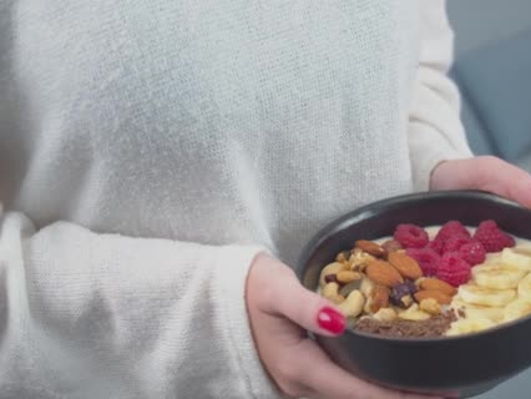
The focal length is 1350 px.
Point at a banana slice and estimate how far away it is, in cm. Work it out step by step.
Location: (485, 296)
Edges: (458, 292), (514, 297)
Apparent span = √((514 − 458)² + (297 − 292)²) = 56 px
Actual span ≈ 3.0 cm
Depth = focal length × actual span ÷ apparent span = 1350 × 3.0 ÷ 56 = 72.3 cm
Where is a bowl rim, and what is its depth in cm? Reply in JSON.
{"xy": [453, 195], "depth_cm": 80.2}
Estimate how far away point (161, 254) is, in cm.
72.0
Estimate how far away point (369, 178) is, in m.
0.77
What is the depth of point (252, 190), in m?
0.74
